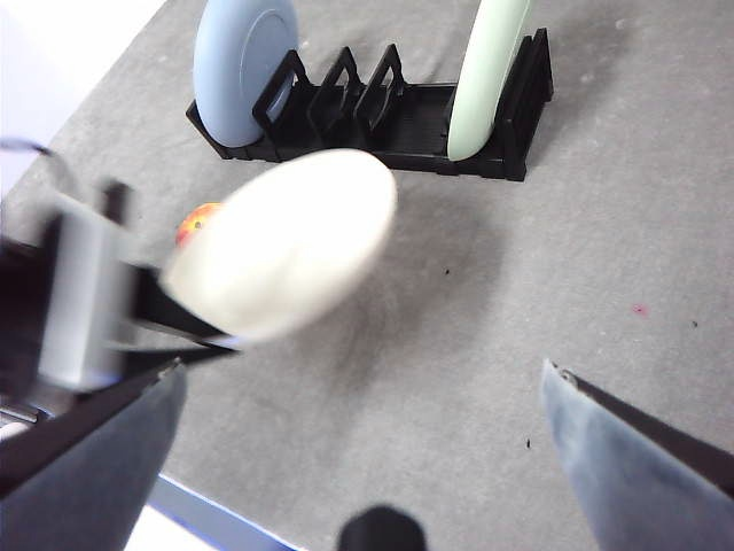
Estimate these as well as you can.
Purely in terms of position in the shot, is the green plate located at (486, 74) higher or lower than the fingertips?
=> The green plate located at (486, 74) is higher in the shot.
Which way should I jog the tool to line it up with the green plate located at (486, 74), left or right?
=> Right for the green plate located at (486, 74).
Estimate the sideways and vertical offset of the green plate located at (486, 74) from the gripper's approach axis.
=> Go 8.1 centimeters to the right and 7.1 centimeters up.
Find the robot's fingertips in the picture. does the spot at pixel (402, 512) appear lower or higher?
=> In the picture, the spot at pixel (402, 512) appears lower than the robot's fingertips.
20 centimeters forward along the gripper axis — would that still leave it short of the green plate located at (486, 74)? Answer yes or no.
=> Yes
